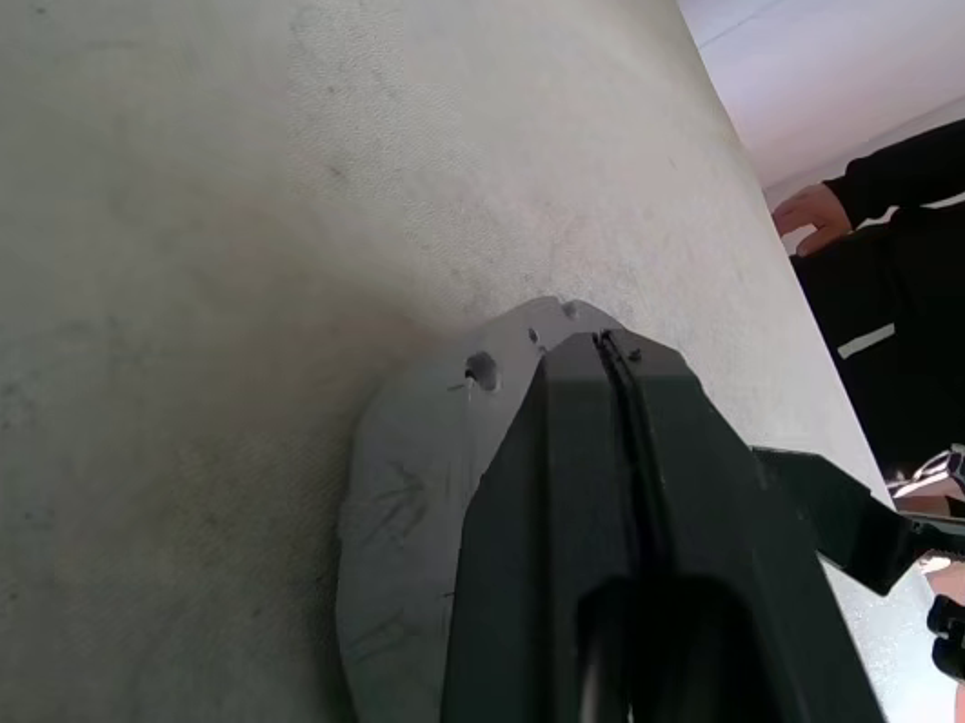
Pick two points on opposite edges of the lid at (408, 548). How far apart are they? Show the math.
Actual size ≈ 6.3 cm
Opposite edges: (347, 679), (522, 306)
Size in the image = √((522 − 347)² + (679 − 306)²) = 412 px
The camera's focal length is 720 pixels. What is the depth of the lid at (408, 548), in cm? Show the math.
Depth = focal length × actual size ÷ size in the image = 720 × 6.3 ÷ 412 = 11.0 cm
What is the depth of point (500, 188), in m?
0.213
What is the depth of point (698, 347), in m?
0.299
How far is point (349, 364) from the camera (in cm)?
13.1
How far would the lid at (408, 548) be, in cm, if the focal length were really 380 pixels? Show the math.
Depth = focal length × actual size ÷ size in the image = 380 × 6.3 ÷ 412 = 5.8 cm
